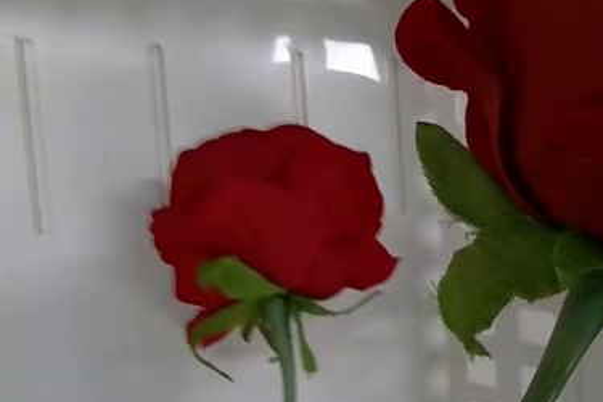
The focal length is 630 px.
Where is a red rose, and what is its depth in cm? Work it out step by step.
Position in the image: (298, 209)
Edges: (155, 241), (380, 193)
Size in pixels = sqrt((380 - 155)^2 + (241 - 193)^2) = 230 px
True size: about 8.2 cm
Depth = focal length * true size / size in pixels = 630 * 8.2 / 230 = 22.5 cm
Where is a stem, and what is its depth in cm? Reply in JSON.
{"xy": [277, 314], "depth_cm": 22.7}
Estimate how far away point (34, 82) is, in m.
0.24
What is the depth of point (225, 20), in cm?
26.9
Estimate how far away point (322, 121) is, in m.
0.29
